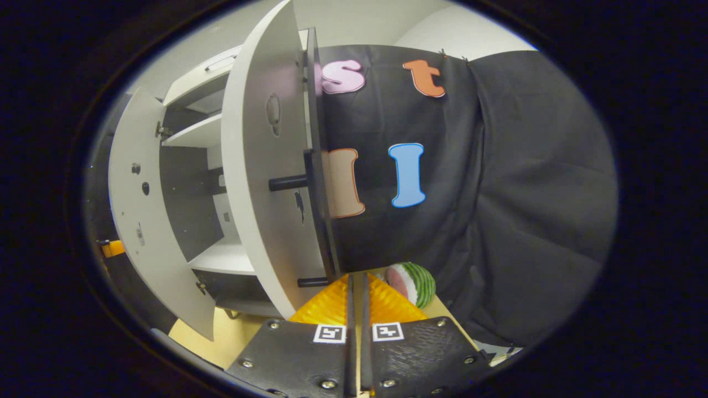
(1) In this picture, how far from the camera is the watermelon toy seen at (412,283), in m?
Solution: Approximately 0.402 m
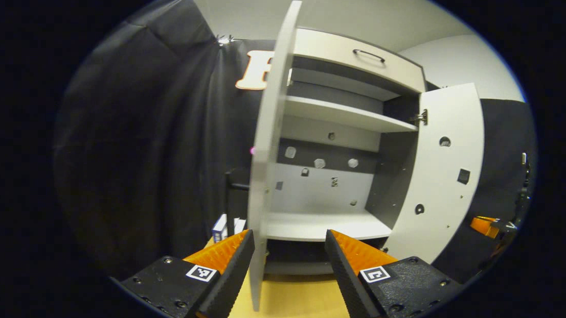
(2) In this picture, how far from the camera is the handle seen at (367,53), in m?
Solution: Approximately 0.338 m
